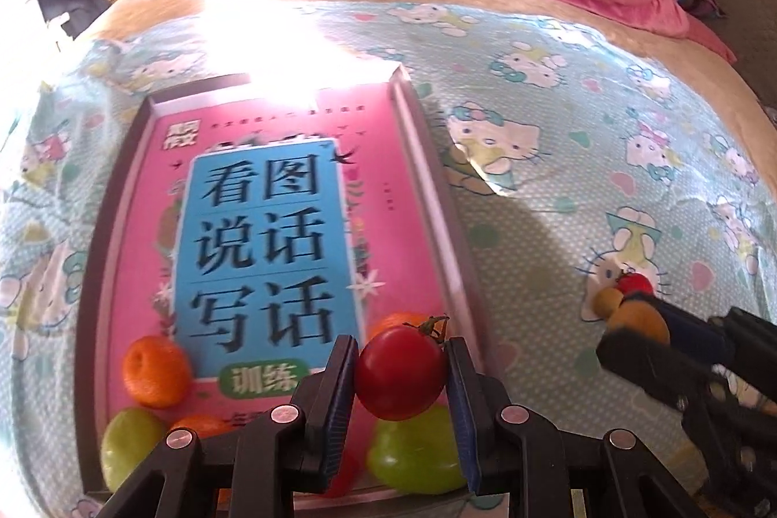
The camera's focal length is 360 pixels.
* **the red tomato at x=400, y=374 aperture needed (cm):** 3.1
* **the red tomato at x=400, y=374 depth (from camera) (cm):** 10.3
